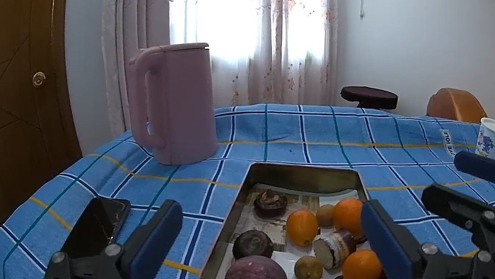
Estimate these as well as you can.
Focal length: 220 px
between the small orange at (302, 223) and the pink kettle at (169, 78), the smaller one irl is the small orange.
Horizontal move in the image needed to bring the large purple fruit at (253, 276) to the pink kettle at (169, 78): left.
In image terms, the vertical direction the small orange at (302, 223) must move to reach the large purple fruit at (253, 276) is down.
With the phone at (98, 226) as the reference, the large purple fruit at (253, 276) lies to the right in the picture.
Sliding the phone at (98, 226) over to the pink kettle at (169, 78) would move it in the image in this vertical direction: up.
